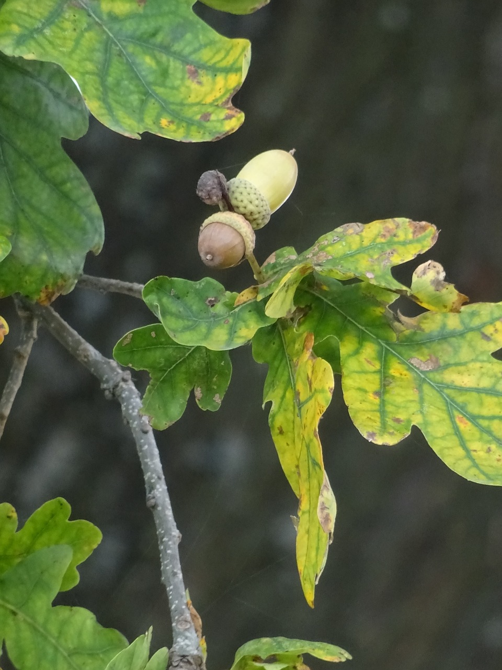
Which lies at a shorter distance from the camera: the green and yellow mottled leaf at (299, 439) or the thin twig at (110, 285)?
The closer one is the green and yellow mottled leaf.
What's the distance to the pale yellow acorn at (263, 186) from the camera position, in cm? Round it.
I'd say 30 cm.
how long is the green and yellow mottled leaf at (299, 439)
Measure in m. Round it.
Approximately 0.08 m.
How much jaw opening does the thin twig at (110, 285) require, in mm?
Maybe 5 mm.
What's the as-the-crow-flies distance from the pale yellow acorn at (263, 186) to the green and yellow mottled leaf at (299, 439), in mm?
It's about 84 mm.
